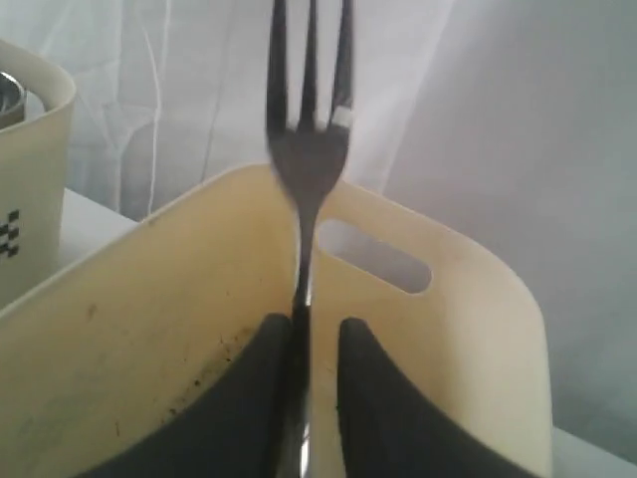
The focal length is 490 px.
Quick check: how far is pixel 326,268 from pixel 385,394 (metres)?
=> They're about 0.272 metres apart.
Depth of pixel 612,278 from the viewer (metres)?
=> It's about 0.362 metres away.
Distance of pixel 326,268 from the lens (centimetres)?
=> It's about 35.3 centimetres away.
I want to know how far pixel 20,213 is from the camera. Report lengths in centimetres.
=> 29.6 centimetres or so.
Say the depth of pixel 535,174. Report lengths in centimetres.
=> The depth is 34.6 centimetres.
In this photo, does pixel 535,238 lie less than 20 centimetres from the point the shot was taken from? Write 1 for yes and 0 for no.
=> 0
